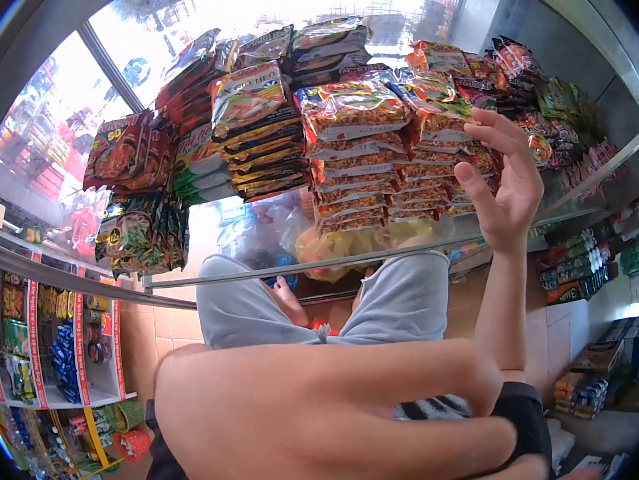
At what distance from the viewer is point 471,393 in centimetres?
25.3

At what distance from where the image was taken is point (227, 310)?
18.75 inches

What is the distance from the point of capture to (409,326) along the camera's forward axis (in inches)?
17.97

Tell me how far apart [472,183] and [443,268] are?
394mm

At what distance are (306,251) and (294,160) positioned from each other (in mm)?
491

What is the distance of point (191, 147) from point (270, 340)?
432 millimetres

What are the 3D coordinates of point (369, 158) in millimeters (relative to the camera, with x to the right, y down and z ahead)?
(64, -104, 302)

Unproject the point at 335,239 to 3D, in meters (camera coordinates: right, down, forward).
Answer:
(0.058, -0.003, 0.873)

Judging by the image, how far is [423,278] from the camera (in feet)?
1.59

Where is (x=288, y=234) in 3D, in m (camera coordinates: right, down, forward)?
(-0.120, -0.020, 0.956)

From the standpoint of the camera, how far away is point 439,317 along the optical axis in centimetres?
47.1

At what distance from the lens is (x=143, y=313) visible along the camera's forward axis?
42.58 inches

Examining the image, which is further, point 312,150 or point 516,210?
point 312,150

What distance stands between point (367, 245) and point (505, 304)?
68.9 centimetres

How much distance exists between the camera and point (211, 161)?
410 millimetres

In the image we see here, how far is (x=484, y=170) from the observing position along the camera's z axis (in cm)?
37.8

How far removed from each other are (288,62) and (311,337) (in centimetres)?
53.5

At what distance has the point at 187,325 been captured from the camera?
1089mm

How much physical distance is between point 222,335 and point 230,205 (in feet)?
2.24
